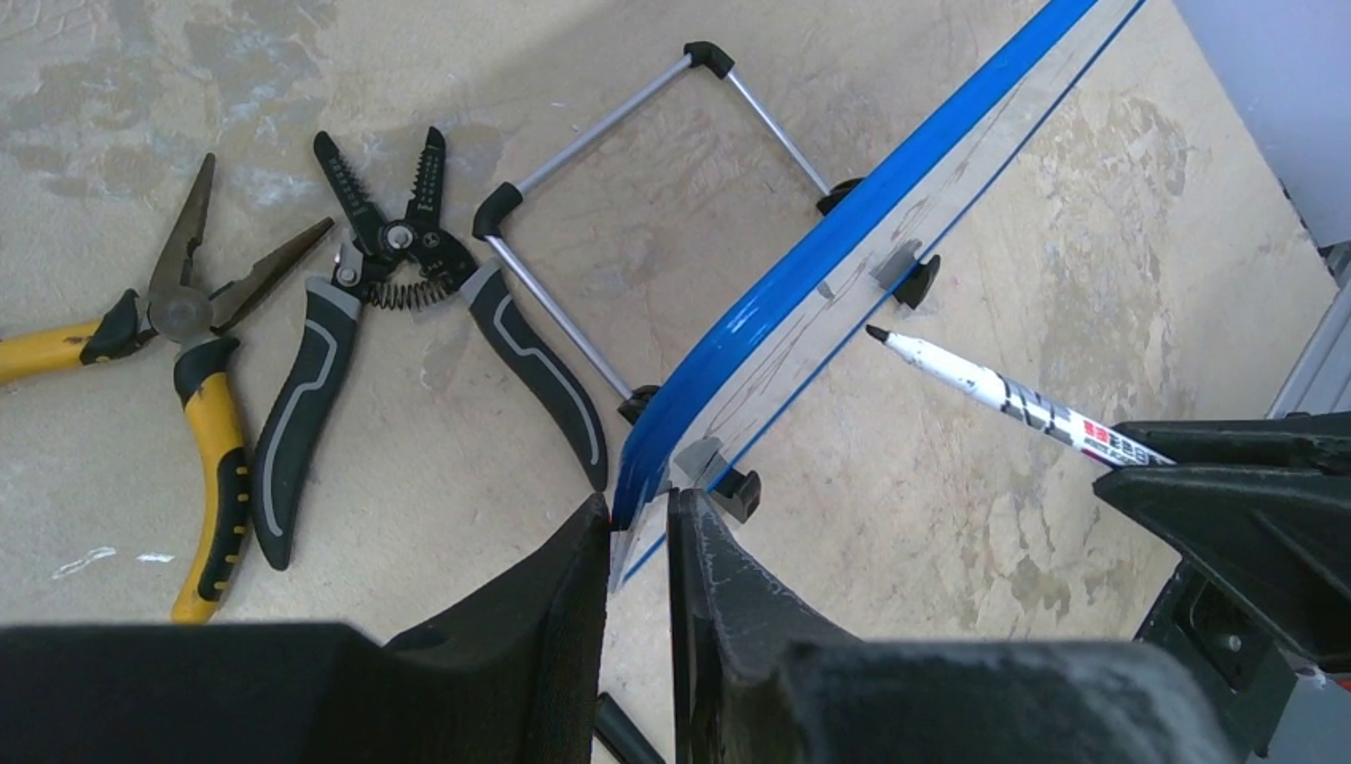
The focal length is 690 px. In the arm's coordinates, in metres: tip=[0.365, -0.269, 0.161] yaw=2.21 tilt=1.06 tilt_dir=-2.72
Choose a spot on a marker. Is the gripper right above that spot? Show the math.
Marker: at (977, 381)
Spot straight below the gripper: (539, 504)
Error right in the picture ≈ 0.099 m
Error up in the picture ≈ 0.035 m
Picture right, in the arm's axes = (cos(yaw), sin(yaw)) = (cos(2.21), sin(2.21)) = (-0.597, 0.803)
Picture up, in the arm's axes = (-sin(yaw), cos(yaw)) = (-0.803, -0.597)
Move = error right × picture right + error up × picture up = 0.099 × (-0.597, 0.803) + 0.035 × (-0.803, -0.597) = (-0.087, 0.059) m
Goal = tip + move = (0.365, -0.269) + (-0.087, 0.059) = (0.278, -0.210) m
Distance to move = √((-0.087)² + 0.059²) = 0.105 m
Lined up (within 0.02 m)? 0.105 ≥ 0.02, so no
